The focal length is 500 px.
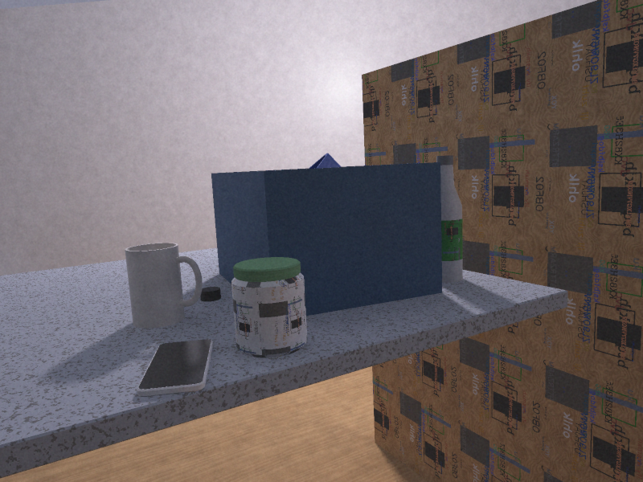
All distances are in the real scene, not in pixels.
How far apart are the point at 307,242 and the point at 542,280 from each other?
70.5 centimetres

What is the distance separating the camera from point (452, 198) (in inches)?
35.37

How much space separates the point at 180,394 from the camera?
0.507 meters

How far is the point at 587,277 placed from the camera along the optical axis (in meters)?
1.079

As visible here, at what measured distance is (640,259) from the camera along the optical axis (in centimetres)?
98.1

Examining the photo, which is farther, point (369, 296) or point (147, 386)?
point (369, 296)

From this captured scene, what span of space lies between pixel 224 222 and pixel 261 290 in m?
0.442

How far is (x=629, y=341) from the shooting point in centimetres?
101.8

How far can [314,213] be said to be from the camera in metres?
0.738

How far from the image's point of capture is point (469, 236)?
4.448 feet

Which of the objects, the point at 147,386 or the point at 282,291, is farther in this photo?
the point at 282,291

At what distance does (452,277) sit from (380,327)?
0.284 metres

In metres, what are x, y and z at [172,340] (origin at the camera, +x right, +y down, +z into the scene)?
(-0.202, 0.134, 0.673)

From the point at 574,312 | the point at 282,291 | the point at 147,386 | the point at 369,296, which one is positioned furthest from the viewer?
the point at 574,312

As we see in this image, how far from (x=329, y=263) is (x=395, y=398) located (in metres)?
1.138

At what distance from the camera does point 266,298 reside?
1.889ft

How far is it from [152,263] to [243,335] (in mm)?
212

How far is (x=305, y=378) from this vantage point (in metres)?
0.576

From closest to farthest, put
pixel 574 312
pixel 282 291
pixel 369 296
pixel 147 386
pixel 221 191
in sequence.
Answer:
pixel 147 386 → pixel 282 291 → pixel 369 296 → pixel 221 191 → pixel 574 312

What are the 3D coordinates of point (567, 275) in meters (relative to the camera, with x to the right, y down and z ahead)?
(0.555, 0.077, 1.119)

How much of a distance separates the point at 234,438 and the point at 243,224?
139.8cm

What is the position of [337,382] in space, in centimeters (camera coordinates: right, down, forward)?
(7.6, 69.0, 241.9)
